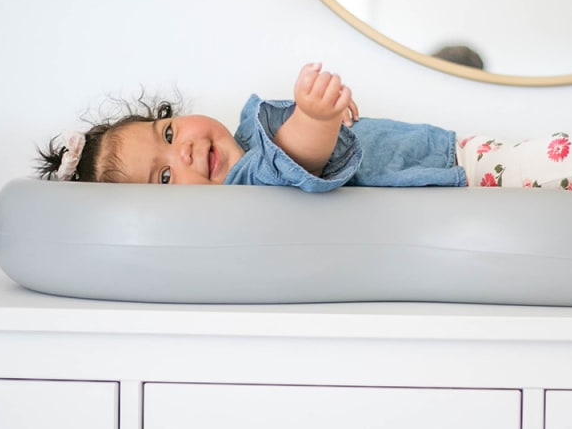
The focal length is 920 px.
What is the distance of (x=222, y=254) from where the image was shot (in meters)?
1.15

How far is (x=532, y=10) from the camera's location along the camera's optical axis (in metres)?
1.59

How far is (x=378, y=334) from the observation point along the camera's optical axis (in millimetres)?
1095

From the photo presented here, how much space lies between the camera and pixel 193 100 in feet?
5.56

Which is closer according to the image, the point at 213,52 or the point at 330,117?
the point at 330,117

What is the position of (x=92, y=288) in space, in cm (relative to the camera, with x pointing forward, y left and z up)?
(120, 24, -9)

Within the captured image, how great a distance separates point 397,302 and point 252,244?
0.21 metres

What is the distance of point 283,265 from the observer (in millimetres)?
1153

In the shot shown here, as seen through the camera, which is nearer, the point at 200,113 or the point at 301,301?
the point at 301,301

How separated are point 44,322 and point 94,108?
66 centimetres

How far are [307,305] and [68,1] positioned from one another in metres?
0.84

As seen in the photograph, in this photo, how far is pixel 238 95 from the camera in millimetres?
1682

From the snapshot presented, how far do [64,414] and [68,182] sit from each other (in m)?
0.31

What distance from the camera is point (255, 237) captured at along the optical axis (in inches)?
45.2

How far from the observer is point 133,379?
1148mm

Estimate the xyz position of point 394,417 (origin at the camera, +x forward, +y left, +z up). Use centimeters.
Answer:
(112, -13, -24)

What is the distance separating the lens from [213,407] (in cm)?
114

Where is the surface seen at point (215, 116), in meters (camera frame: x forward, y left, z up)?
(1.69, 0.13, 0.18)

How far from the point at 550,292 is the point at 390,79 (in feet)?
2.04

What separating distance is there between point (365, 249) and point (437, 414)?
216mm

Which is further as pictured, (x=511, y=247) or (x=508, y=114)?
(x=508, y=114)
